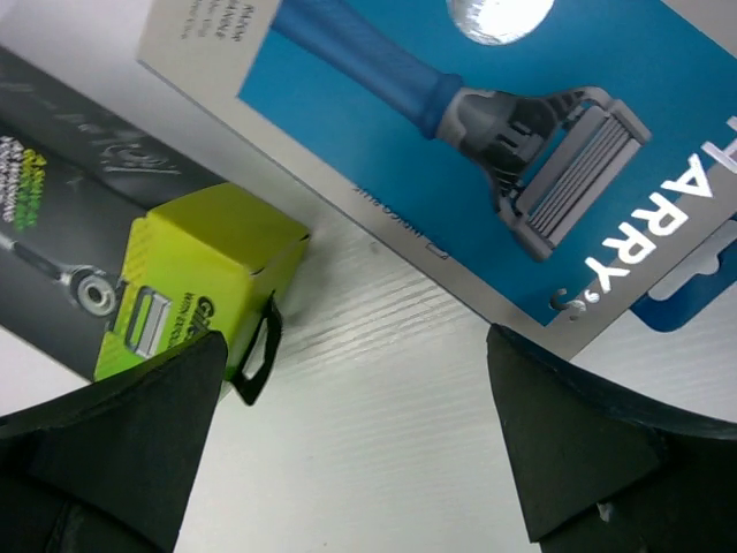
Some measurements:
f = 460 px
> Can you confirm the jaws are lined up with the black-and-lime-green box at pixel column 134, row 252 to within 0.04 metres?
no
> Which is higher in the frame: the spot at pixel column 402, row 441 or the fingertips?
the fingertips
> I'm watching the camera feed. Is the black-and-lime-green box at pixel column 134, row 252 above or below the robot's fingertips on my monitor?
above
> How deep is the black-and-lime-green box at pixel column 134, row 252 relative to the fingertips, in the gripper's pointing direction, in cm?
approximately 3.6 centimetres
